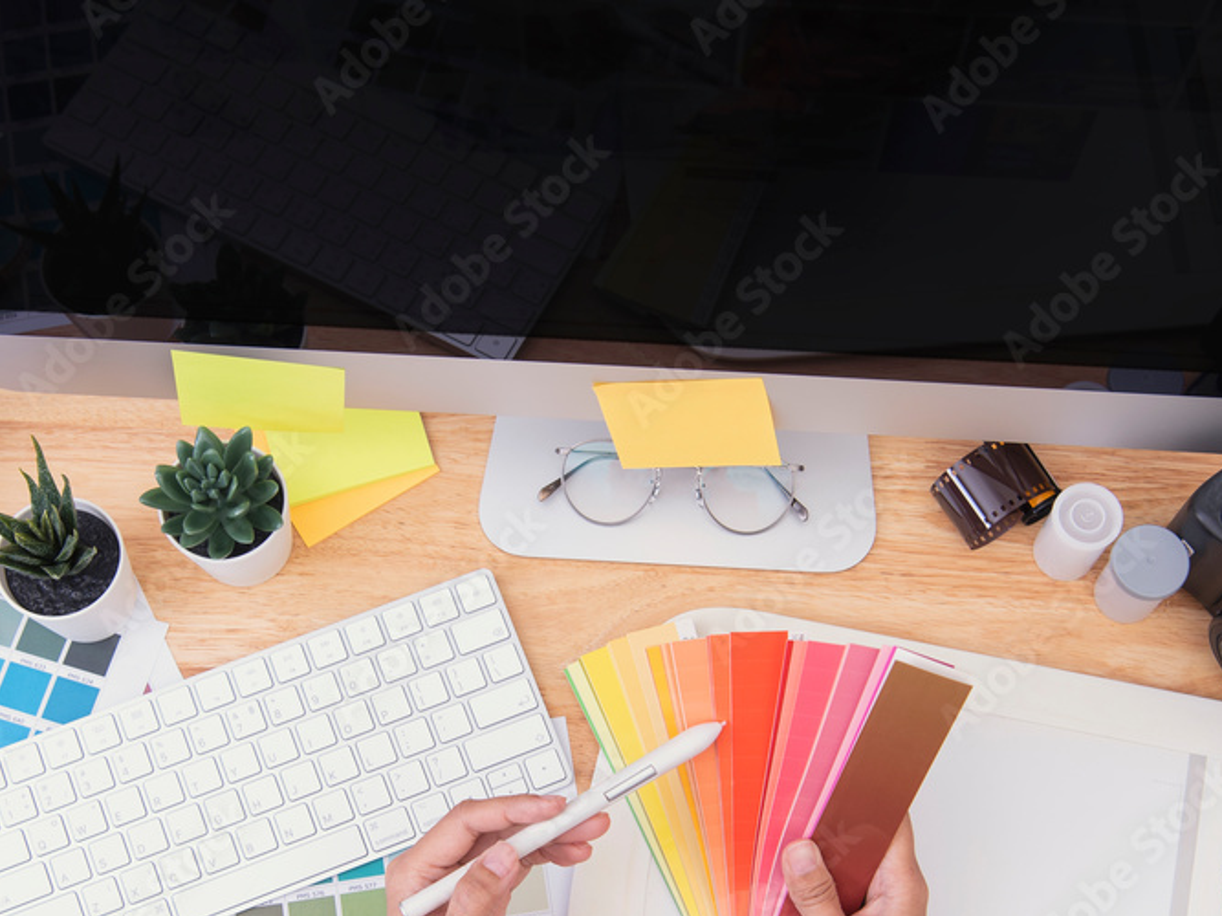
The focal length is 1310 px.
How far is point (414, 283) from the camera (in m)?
0.541
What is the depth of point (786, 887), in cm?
56.1
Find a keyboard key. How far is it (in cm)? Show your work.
Location: (268, 876)
Endpoints: (176, 911), (363, 841)
Apparent size = sqrt((363 - 176)^2 + (911 - 841)^2) = 200 px
Actual size ≈ 9.0 cm
Depth = focal length * actual size / apparent size = 1310 * 9.0 / 200 = 59.0 cm
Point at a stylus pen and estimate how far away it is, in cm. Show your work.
Location: (578, 808)
Endpoints: (402, 915), (720, 724)
Apparent size = sqrt((720 - 402)^2 + (915 - 724)^2) = 371 px
Actual size ≈ 15.2 cm
Depth = focal length * actual size / apparent size = 1310 * 15.2 / 371 = 53.7 cm
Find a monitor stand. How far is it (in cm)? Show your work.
Location: (678, 508)
Endpoints: (480, 497), (872, 519)
Apparent size = sqrt((872 - 480)^2 + (519 - 497)^2) = 393 px
Actual size ≈ 19.3 cm
Depth = focal length * actual size / apparent size = 1310 * 19.3 / 393 = 64.3 cm
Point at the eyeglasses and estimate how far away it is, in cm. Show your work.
Location: (642, 490)
Endpoints: (539, 488), (805, 506)
Apparent size = sqrt((805 - 539)^2 + (506 - 488)^2) = 267 px
Actual size ≈ 13.2 cm
Depth = focal length * actual size / apparent size = 1310 * 13.2 / 267 = 64.8 cm
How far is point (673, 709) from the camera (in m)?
0.570
